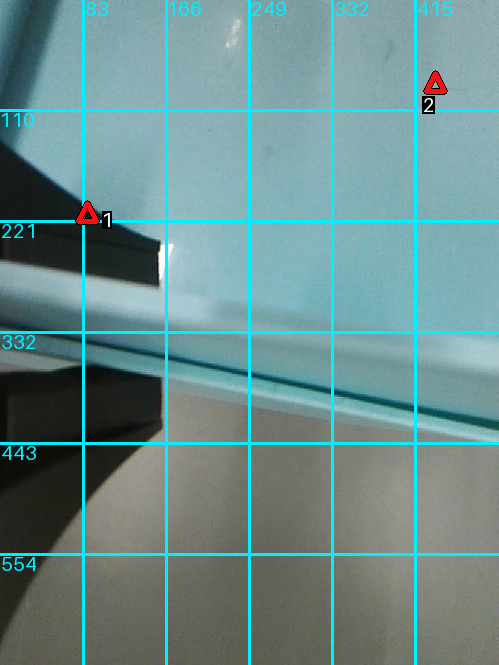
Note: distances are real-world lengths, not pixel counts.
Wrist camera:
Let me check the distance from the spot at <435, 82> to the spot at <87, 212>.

about 0.171 m

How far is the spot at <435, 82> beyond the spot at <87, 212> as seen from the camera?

about 0.117 m

